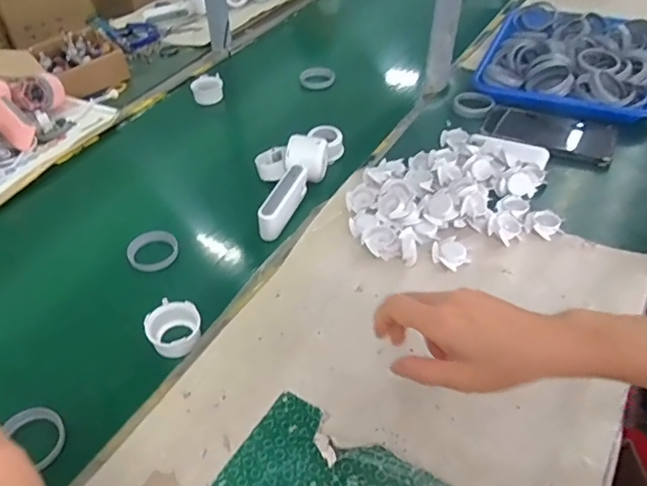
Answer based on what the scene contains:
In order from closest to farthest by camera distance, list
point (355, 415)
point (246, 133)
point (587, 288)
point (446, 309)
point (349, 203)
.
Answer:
point (446, 309)
point (355, 415)
point (587, 288)
point (349, 203)
point (246, 133)

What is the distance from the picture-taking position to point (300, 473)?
393 millimetres

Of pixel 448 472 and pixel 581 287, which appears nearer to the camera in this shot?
pixel 448 472

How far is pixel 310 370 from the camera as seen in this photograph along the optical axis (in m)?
0.464

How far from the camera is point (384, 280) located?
1.796 ft

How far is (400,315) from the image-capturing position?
38.9 cm

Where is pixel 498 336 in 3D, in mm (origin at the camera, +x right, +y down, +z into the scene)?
(117, 64, 358)

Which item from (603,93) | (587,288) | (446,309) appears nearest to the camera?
(446,309)

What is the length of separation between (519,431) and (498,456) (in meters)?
0.030

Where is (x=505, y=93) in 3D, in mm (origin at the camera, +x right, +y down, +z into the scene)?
(260, -216, 787)

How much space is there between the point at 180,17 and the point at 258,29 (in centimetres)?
18.9

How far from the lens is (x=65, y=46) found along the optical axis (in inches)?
36.52

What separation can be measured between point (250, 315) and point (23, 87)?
584 millimetres

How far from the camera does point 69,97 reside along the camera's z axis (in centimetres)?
82.7

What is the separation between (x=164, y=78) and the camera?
36.67 inches

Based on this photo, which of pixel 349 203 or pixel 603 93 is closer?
pixel 349 203

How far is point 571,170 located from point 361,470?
0.483 m

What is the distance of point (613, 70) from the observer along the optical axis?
31.17 inches

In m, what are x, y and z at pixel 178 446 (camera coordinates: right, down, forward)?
(-0.119, 0.168, 0.400)

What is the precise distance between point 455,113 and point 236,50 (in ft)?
1.527

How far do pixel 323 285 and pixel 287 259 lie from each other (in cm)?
5.1

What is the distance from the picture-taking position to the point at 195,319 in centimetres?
50.2
